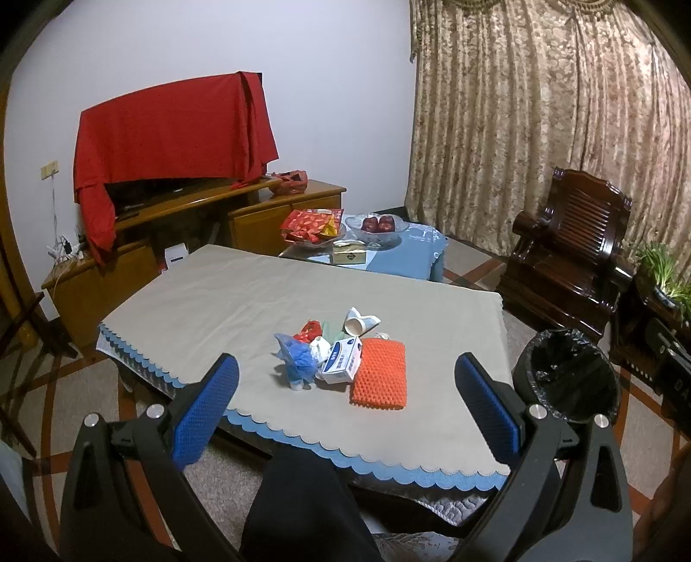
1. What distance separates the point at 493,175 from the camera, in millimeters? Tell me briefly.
The range from the camera to the point at 493,175 is 2003 mm.
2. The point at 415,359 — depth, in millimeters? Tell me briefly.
The point at 415,359 appears at a camera distance of 577 mm.
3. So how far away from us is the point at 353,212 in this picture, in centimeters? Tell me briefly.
The point at 353,212 sits 250.7 cm from the camera.
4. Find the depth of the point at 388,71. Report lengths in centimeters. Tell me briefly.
The point at 388,71 has a depth from the camera of 194.5 cm.
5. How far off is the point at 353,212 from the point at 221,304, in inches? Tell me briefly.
Straight-line distance, the point at 221,304 to the point at 353,212: 77.2 in.
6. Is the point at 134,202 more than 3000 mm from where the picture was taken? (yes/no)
no
